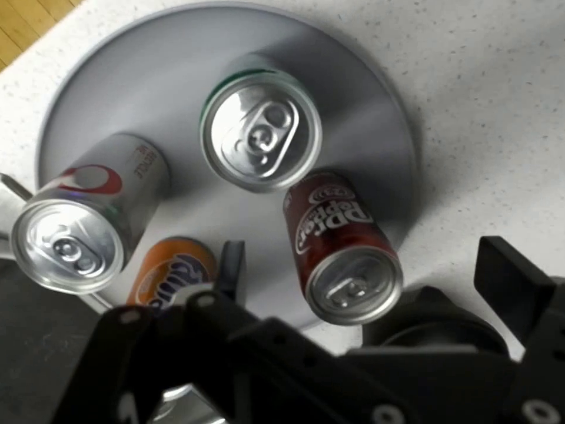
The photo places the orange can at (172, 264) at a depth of 295 millimetres.
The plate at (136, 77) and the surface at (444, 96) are 207 millimetres apart.
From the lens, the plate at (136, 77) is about 271 millimetres away.
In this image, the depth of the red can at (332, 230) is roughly 237 millimetres.
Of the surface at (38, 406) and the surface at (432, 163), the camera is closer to the surface at (432, 163).
